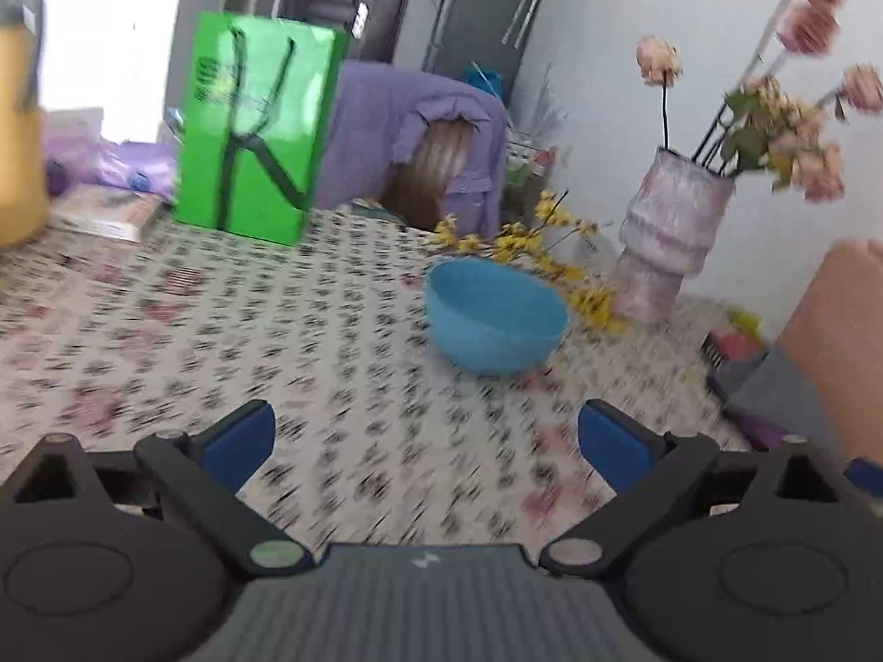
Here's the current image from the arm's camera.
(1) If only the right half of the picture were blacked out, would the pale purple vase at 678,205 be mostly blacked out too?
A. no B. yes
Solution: B
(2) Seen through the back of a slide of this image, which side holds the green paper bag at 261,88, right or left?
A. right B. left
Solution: A
